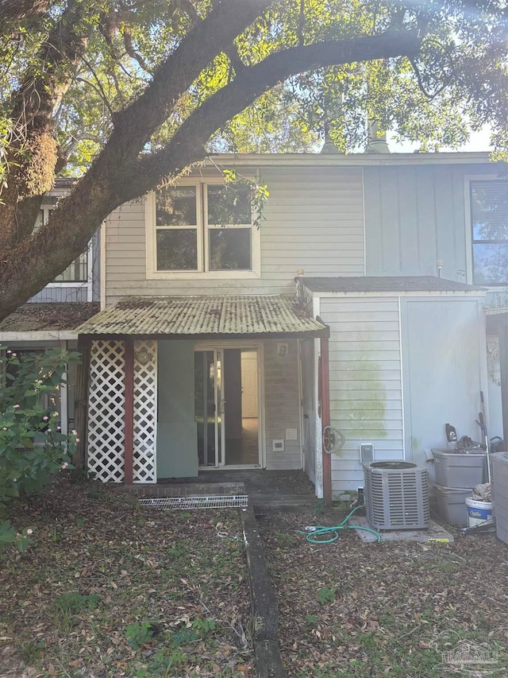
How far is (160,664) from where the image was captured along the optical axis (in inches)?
121

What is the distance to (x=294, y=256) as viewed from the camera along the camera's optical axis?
28.8 feet

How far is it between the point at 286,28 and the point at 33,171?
464 centimetres

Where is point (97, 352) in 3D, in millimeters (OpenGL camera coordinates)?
(-2510, -216, -7445)

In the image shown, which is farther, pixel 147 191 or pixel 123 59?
pixel 123 59

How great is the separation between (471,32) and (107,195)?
17.1 feet

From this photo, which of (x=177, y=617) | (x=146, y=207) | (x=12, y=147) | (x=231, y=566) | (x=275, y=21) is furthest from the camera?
(x=146, y=207)

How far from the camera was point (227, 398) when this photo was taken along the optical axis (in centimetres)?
959

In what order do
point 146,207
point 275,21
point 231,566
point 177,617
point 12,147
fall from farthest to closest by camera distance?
point 146,207, point 275,21, point 12,147, point 231,566, point 177,617

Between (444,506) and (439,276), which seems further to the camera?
(439,276)

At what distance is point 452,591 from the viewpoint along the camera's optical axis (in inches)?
165

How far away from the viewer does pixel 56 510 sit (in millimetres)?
5496

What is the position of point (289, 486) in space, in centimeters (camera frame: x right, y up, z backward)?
(58, -240, -761)

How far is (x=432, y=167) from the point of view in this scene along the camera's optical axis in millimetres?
8758

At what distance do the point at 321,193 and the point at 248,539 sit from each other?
20.7 ft

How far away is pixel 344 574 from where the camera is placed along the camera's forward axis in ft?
15.1

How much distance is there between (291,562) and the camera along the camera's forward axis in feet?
16.0

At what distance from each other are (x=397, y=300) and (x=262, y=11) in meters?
4.07

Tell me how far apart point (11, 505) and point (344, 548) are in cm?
373

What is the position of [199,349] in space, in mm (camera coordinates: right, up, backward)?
(-1044, -198, -8930)

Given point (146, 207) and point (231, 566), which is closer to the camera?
point (231, 566)

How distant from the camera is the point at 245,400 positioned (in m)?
11.8

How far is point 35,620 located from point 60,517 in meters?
1.96
